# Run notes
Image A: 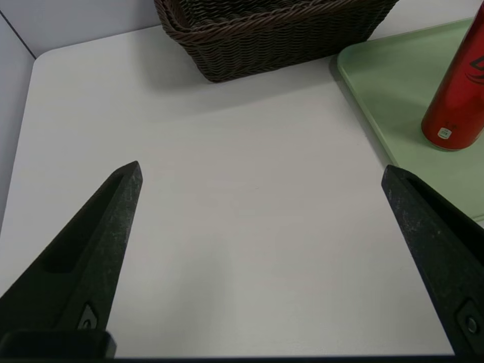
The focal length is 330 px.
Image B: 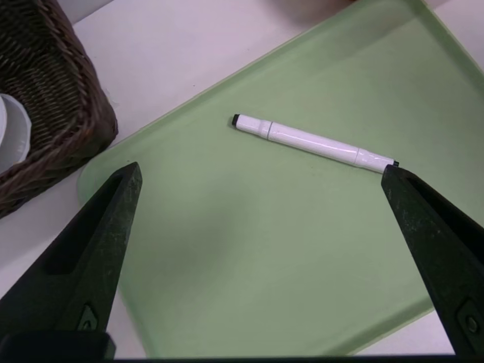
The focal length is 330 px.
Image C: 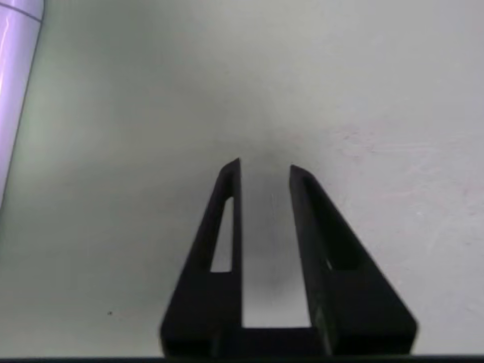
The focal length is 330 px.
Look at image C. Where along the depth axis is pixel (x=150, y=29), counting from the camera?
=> Seen from the camera, pixel (x=150, y=29) lies at a depth of 13.9 centimeters.
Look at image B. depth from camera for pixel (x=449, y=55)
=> Looking through the camera, pixel (x=449, y=55) is about 30.2 centimeters away.
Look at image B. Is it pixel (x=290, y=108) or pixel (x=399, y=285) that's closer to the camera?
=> Of pixel (x=290, y=108) and pixel (x=399, y=285), the camera is closer to pixel (x=399, y=285).
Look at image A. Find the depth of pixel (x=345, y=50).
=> Pixel (x=345, y=50) appears at a camera distance of 42.6 centimeters.
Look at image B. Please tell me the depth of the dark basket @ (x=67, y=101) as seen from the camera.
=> From the lens, the dark basket @ (x=67, y=101) is about 34.2 centimeters away.
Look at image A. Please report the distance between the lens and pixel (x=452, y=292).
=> Pixel (x=452, y=292) has a depth from the camera of 8.4 centimeters.
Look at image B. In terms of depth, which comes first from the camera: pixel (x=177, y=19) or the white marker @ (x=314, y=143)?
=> Checking pixel (x=177, y=19) against the white marker @ (x=314, y=143), the one with less depth is the white marker @ (x=314, y=143).
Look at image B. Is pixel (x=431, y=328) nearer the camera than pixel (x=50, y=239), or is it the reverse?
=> Depth-wise, of pixel (x=431, y=328) and pixel (x=50, y=239), the nearer is pixel (x=431, y=328).
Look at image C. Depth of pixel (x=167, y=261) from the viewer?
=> Relative to the camera, pixel (x=167, y=261) sits at a depth of 15.0 centimeters.
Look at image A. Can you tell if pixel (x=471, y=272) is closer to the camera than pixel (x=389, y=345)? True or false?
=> True
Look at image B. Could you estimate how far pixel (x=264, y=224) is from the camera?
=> The camera depth at pixel (x=264, y=224) is 29.8 centimeters.
